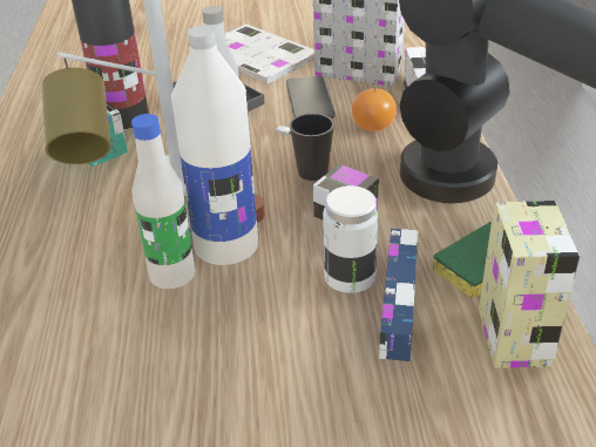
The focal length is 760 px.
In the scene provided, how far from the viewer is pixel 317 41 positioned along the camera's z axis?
1364 mm

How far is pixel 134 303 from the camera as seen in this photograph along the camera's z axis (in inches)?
37.51

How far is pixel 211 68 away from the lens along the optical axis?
2.792 ft

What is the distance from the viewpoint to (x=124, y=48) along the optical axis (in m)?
1.203

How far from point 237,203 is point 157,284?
0.147 m

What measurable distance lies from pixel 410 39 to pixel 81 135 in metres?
0.738

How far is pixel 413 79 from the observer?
50.03 inches

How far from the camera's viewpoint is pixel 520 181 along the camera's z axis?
224.4 centimetres

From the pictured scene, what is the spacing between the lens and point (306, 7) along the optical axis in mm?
1661

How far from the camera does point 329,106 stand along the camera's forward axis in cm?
130.3

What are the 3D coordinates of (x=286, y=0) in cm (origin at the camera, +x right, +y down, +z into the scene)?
(-2.5, -50.3, 169.7)

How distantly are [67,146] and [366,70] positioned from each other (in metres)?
0.569

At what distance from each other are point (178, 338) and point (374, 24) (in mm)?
684

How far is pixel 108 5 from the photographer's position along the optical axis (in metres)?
1.149

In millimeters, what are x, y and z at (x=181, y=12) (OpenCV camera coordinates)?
(-259, -468, 1666)

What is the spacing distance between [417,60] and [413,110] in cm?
27.7

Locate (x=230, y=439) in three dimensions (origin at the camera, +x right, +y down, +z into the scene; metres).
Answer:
(-0.070, 0.222, 0.792)

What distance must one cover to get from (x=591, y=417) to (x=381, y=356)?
0.226m
